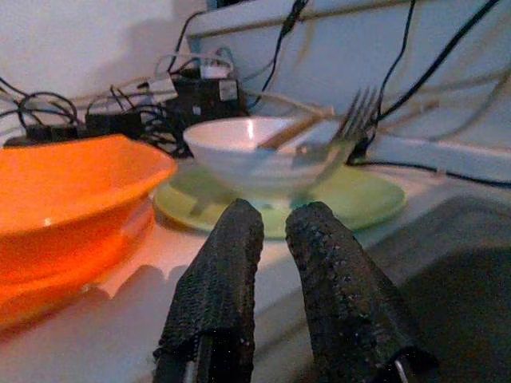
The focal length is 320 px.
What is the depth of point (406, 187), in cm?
35.2
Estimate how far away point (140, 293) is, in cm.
19.2
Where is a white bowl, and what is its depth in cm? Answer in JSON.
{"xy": [290, 175], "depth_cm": 24.8}
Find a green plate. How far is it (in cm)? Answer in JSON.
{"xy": [362, 199], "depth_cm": 29.6}
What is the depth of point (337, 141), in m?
0.214
